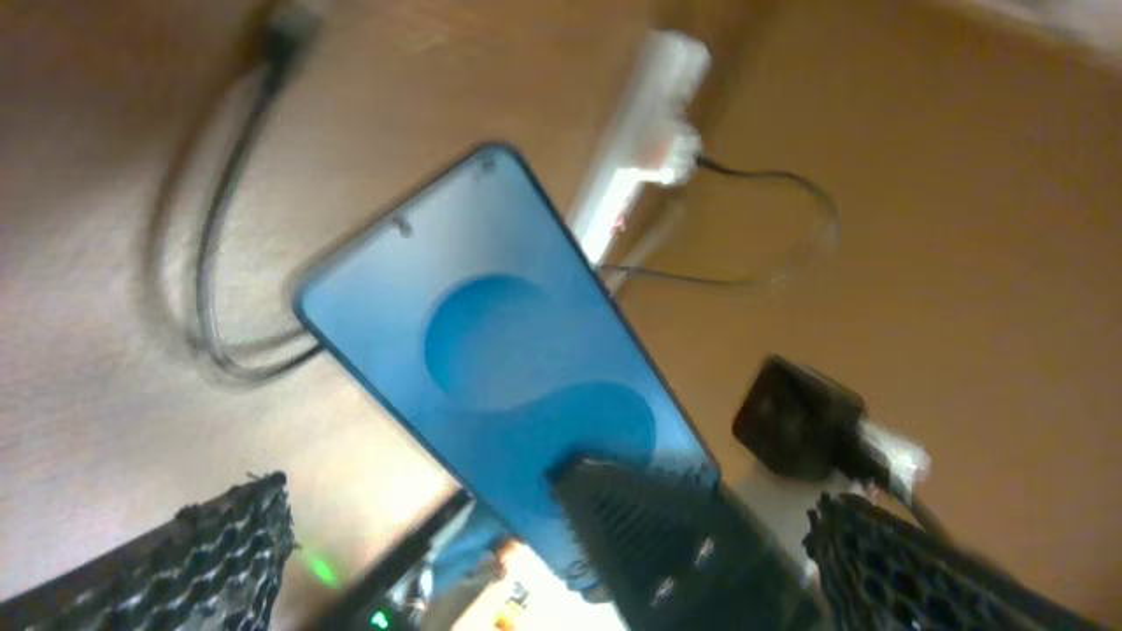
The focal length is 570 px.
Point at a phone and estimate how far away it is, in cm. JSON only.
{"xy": [458, 305], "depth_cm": 16.5}
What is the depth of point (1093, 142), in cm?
64.8
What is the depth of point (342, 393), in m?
0.310
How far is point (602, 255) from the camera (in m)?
0.540
